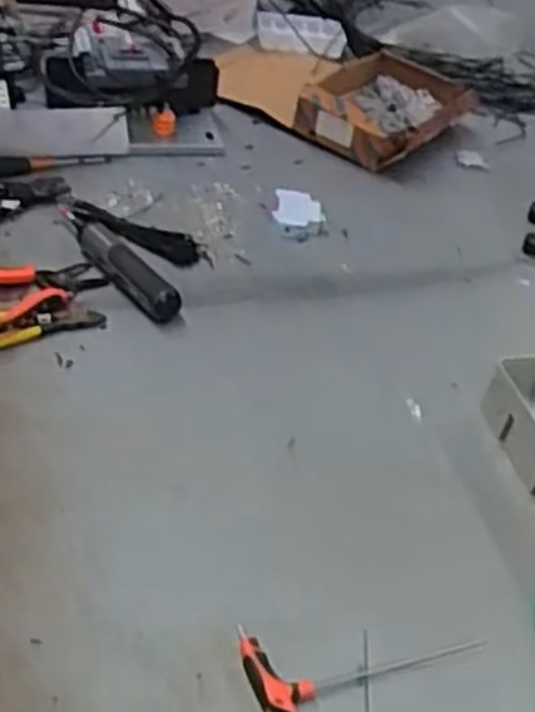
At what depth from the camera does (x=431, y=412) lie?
2.911ft

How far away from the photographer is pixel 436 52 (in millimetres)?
1412

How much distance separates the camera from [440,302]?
1.027m

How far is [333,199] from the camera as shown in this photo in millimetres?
1132

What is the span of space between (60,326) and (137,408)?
122mm

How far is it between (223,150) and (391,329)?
1.171 feet

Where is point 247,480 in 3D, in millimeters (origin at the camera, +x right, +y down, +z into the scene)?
(-17, 105, 797)

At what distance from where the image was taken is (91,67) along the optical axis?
3.832 feet

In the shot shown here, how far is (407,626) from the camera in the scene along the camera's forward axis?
71.1 centimetres

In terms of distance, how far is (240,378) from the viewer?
88.7cm

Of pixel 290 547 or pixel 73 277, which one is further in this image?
pixel 73 277

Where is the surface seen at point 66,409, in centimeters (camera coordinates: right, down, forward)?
(-17.8, 4.7, 83.0)

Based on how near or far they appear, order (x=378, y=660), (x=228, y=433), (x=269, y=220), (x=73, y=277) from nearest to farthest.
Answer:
(x=378, y=660)
(x=228, y=433)
(x=73, y=277)
(x=269, y=220)

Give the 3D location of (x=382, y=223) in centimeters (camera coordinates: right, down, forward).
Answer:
(13.2, -15.2, 111.1)

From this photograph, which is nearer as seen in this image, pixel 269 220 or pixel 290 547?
pixel 290 547

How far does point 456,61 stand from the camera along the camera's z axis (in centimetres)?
142.4

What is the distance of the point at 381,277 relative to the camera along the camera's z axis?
1.041 m

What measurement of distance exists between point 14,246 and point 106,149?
0.679 feet

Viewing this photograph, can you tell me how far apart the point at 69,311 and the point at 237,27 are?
0.669 metres

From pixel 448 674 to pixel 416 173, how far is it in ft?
2.272

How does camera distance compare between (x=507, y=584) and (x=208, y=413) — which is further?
(x=208, y=413)

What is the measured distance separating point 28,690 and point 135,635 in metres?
0.084

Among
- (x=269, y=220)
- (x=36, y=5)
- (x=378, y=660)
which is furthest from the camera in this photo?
(x=36, y=5)
